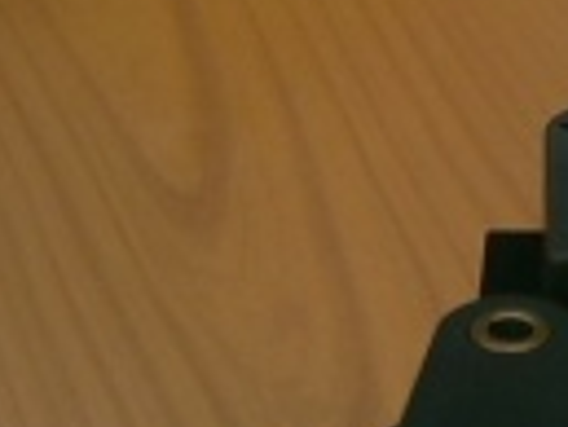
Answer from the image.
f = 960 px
**farther from camera: point (116, 165) or point (508, 310)?**
Point (116, 165), I'd say.

**Can you tell how much farther the camera is from point (81, 204) than from point (495, 305)?**
15.8 cm.

**Depth reading at point (253, 275)?**
The camera is 21.2 cm from point (253, 275).

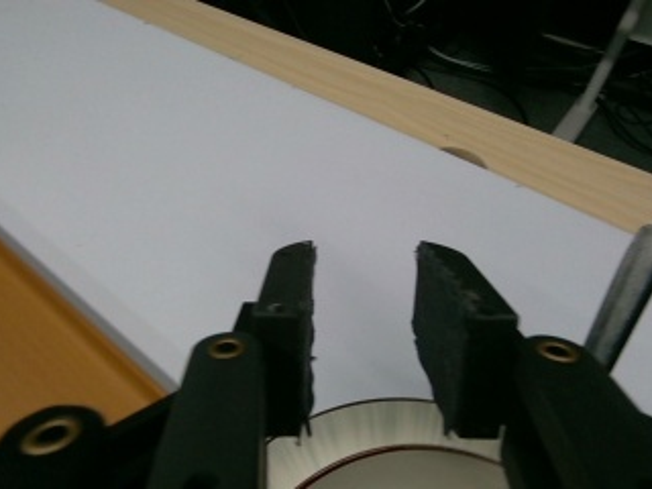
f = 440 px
**farther from camera: point (329, 153) or point (473, 98)?**
Point (473, 98), I'd say.

**Can you tell how much farther the camera is from point (650, 308) than from point (496, 388)?**
16.7 cm.

**Depth reading at point (540, 347)?**
The camera is 6.9 cm from point (540, 347).

